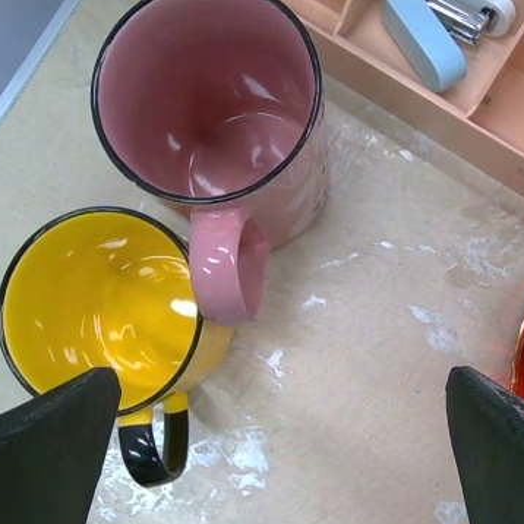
**If I rotate the picture 270 degrees clockwise, is the gripper above or below the yellow mug near 94,293?**
above

**Would you be wrong to say the stapler is in neither the centre nor the left of the picture?**
no

**Discarding the one that sits lower in the picture, which of the yellow mug near 94,293 or the stapler is kept?**
the stapler

**If this photo were mirrored left to right, would the stapler end up on the left half?**
yes

**Panning which way, right or left, would be sensible if you want the yellow mug near 94,293 centred in the shot?**
left

